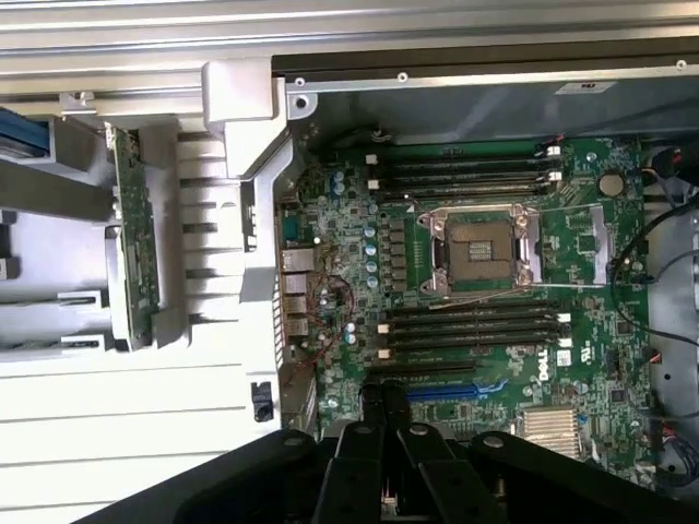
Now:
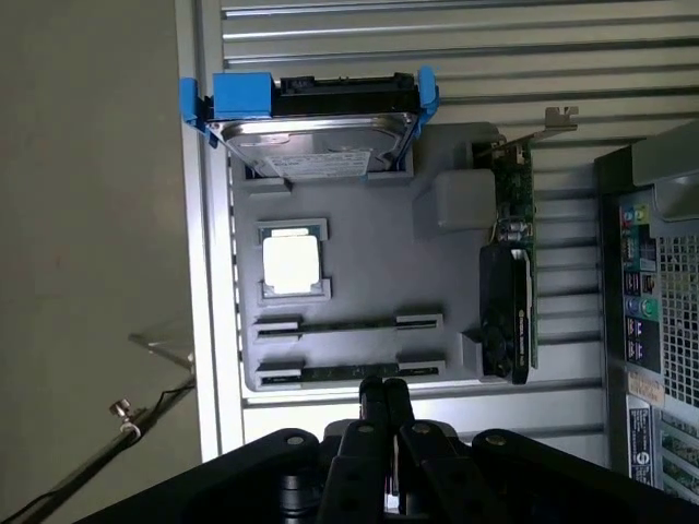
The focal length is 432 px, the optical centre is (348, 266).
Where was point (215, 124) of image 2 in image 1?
out of view
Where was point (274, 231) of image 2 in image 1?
out of view
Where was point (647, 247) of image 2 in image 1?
hidden
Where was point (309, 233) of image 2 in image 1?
out of view
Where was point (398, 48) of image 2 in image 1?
[84, 45]
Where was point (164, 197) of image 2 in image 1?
hidden
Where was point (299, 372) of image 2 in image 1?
out of view
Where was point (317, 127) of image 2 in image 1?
out of view
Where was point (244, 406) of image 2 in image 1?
out of view
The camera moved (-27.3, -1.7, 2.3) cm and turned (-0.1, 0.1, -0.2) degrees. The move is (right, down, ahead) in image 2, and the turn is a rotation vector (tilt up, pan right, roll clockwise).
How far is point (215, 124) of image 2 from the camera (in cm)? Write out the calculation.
In image 1: out of view, so can't triangulate
Depth by eye ~ 19.9 cm
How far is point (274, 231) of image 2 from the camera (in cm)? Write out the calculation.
In image 1: out of view, so can't triangulate
Depth by eye ~ 33.3 cm
